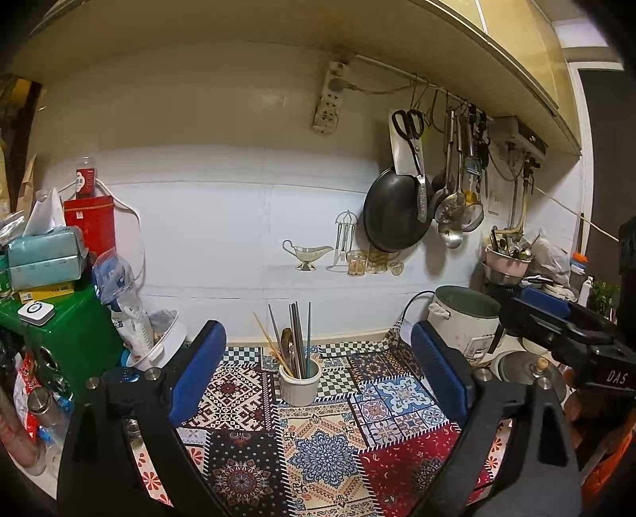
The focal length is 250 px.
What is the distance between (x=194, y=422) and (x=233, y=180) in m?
0.55

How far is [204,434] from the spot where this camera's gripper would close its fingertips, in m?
0.45

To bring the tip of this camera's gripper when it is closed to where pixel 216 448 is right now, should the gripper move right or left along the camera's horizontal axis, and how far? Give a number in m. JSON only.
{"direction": "left", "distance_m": 0.195}

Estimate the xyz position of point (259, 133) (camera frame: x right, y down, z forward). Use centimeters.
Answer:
(-13.8, -28.6, 51.0)

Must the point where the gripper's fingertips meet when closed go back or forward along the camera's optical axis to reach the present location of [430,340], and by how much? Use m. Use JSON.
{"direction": "back", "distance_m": 0.033}

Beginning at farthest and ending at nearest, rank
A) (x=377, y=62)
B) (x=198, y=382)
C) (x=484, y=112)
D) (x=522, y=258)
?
(x=522, y=258) → (x=484, y=112) → (x=377, y=62) → (x=198, y=382)

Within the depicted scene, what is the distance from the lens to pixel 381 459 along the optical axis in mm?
343

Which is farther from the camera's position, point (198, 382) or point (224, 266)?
point (224, 266)

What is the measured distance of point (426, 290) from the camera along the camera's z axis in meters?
0.78

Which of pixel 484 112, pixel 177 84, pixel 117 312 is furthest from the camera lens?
pixel 484 112

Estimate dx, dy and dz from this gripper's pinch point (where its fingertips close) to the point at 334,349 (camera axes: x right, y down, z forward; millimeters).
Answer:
(50, 247, 569)

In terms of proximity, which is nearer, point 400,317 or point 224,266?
point 224,266

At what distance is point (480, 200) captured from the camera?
0.63 meters

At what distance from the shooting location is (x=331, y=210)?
612mm

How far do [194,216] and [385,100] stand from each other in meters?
0.59

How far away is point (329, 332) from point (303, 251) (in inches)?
10.62

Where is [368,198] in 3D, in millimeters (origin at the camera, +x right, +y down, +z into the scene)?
(121, -138, 568)

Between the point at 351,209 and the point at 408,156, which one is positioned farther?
the point at 351,209

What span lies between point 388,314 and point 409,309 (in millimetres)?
82

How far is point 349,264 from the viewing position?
2.199 feet

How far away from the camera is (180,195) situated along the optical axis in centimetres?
49.9

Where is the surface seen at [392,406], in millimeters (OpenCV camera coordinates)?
(177, 360, 486)

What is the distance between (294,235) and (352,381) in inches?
16.11

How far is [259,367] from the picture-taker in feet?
1.95

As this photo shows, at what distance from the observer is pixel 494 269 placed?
70.4cm

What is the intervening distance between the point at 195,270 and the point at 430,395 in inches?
27.21

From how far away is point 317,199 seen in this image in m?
0.59
